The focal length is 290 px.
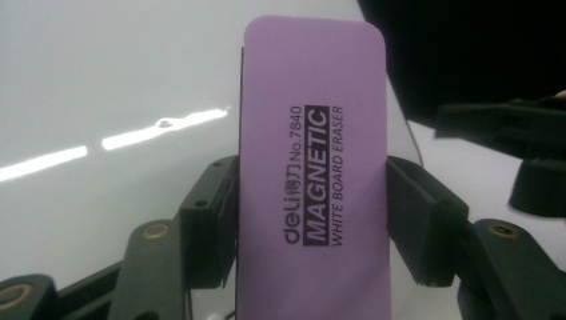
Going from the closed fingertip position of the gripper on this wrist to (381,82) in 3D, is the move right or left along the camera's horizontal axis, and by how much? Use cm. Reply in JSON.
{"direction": "right", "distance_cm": 2.1}

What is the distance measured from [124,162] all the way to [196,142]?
4.4cm

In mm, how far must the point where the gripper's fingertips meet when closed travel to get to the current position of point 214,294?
109

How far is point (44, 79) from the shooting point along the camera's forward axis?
15.4 centimetres

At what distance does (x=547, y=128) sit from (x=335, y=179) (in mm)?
165

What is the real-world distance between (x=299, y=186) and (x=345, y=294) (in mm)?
34

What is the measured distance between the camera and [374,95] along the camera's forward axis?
91 millimetres

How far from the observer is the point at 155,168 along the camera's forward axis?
0.570 feet

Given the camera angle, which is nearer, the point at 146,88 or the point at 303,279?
the point at 303,279

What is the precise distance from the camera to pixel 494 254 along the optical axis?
0.171 ft

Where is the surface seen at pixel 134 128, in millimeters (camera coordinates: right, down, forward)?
(-89, -19, 172)

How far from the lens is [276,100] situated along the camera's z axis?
87 mm

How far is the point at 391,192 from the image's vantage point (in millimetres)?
85

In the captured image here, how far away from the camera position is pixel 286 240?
8.4 centimetres

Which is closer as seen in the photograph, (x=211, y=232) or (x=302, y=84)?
(x=211, y=232)

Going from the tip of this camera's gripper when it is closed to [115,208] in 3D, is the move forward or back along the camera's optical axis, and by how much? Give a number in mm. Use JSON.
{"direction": "forward", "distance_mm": 44}

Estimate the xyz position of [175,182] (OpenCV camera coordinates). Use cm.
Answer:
(-6.6, 1.3, 17.8)

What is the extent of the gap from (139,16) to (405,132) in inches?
10.85

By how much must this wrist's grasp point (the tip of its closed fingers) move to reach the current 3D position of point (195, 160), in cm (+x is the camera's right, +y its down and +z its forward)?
(-6.6, -0.7, 7.4)

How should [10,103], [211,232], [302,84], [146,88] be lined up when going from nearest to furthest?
[211,232] < [302,84] < [10,103] < [146,88]

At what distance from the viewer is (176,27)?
20.3 centimetres

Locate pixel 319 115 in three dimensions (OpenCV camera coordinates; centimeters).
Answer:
(1.1, -1.4, 8.8)

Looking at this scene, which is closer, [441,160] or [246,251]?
[246,251]

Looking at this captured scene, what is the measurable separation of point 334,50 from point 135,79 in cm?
14.1

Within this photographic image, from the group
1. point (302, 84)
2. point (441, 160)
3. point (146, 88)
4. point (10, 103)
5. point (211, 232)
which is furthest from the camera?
point (441, 160)

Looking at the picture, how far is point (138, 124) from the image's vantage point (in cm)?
17.4

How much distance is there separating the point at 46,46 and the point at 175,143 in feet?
0.279
